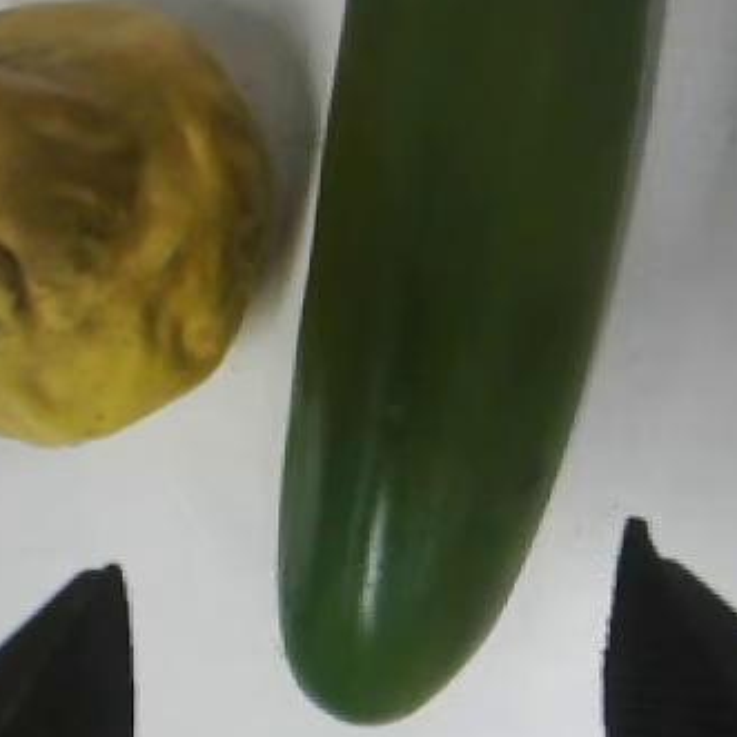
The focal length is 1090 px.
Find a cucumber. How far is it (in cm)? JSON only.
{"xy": [482, 128], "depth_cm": 15.4}
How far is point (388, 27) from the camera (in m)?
0.16
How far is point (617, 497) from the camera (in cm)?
18.9
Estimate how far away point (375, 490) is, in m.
0.16
